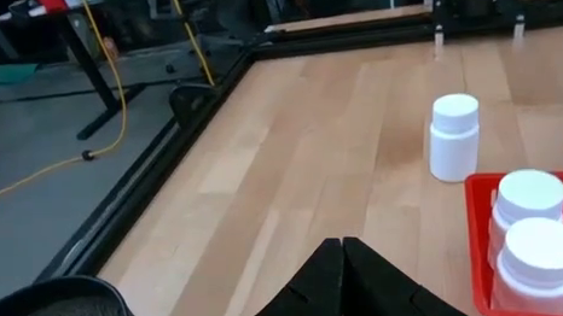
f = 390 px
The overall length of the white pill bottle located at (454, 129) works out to 0.074 metres.
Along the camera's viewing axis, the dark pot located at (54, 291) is 0.220 metres out.
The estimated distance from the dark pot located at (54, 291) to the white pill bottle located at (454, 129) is 0.296 metres.
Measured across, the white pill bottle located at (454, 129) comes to 0.037 metres.
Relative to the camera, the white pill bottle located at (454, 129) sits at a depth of 0.312 metres.
